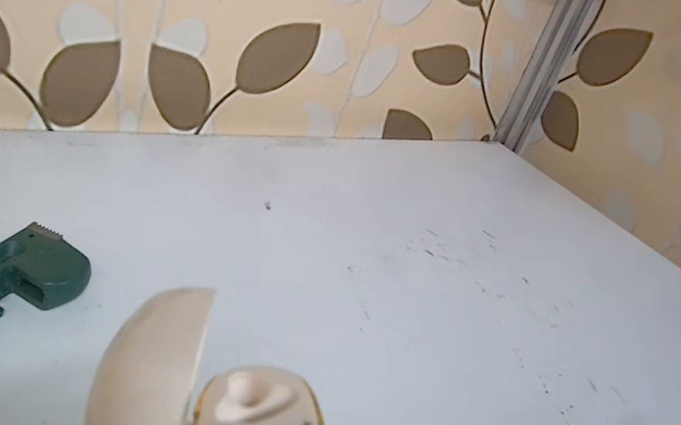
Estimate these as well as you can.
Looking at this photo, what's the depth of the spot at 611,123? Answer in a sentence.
Relative to the camera, the spot at 611,123 sits at a depth of 77.4 cm.
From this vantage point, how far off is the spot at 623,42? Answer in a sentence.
Relative to the camera, the spot at 623,42 sits at a depth of 75.3 cm.
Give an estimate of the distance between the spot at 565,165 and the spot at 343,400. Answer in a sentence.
The distance of the spot at 565,165 from the spot at 343,400 is about 61.9 cm.
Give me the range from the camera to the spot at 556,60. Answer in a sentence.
Measured from the camera, the spot at 556,60 is 81.2 cm away.
